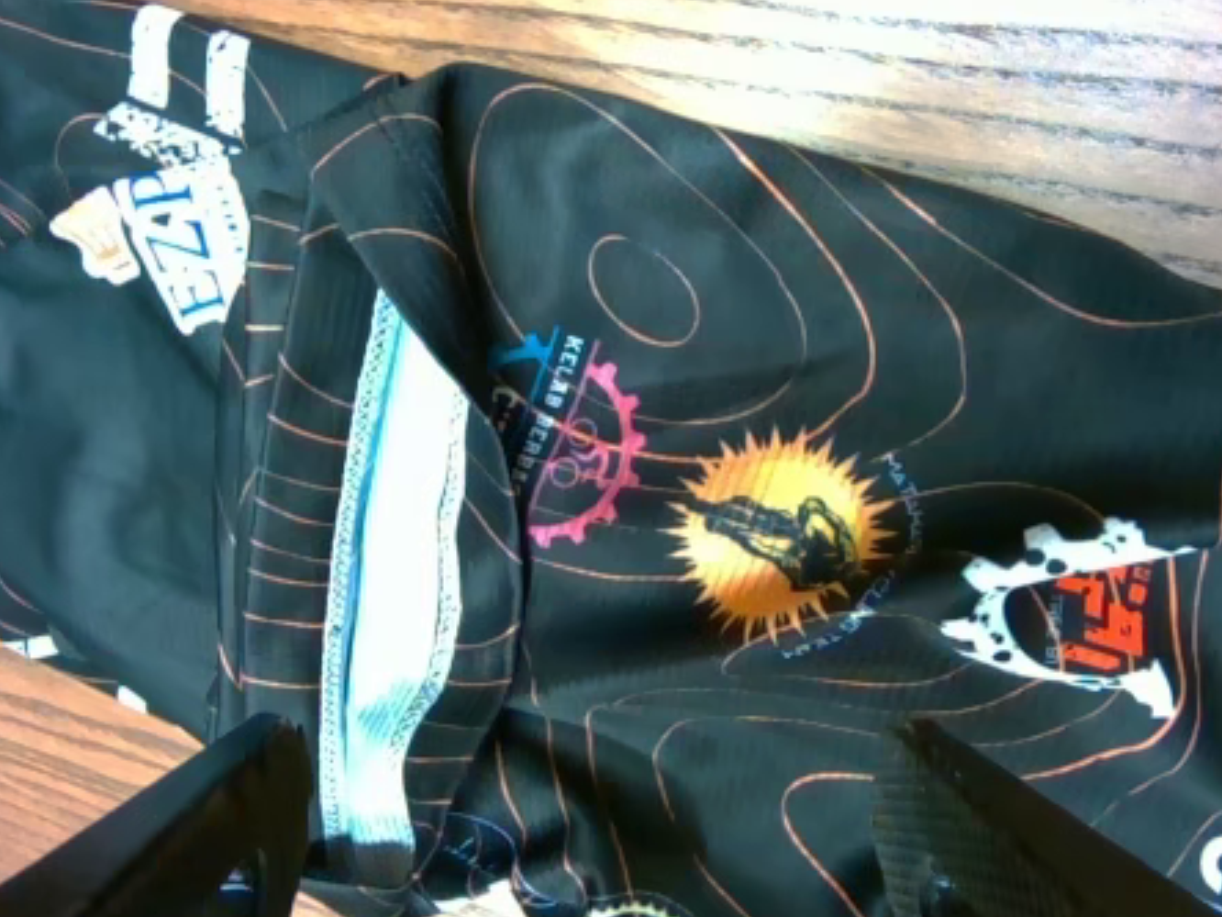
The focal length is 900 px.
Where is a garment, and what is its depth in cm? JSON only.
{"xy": [507, 425], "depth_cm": 18.3}
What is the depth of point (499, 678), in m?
0.187
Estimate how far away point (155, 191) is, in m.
0.200
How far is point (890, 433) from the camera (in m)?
0.158
